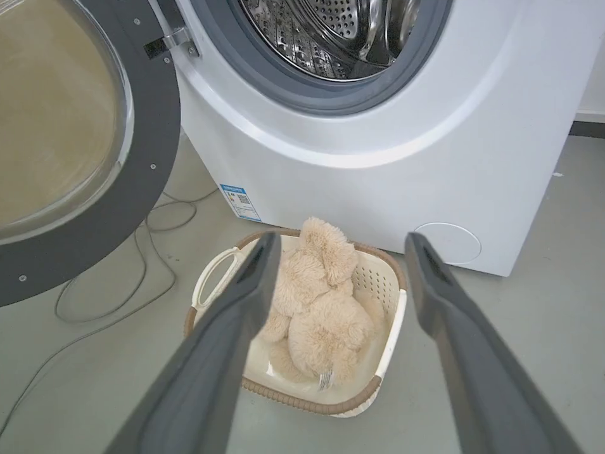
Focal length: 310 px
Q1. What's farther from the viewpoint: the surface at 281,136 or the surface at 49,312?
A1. Probably the surface at 49,312.

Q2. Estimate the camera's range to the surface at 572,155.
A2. Somewhere near 68.4 cm.

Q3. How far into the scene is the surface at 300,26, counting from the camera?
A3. The depth is 68.8 cm.

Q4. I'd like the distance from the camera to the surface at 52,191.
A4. It's about 41.8 cm away.

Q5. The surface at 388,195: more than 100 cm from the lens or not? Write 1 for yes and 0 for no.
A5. 0

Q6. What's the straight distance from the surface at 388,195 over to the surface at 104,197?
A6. Roughly 41.0 cm in a straight line.

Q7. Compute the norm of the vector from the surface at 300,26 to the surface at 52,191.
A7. Around 57.4 cm, point to point.

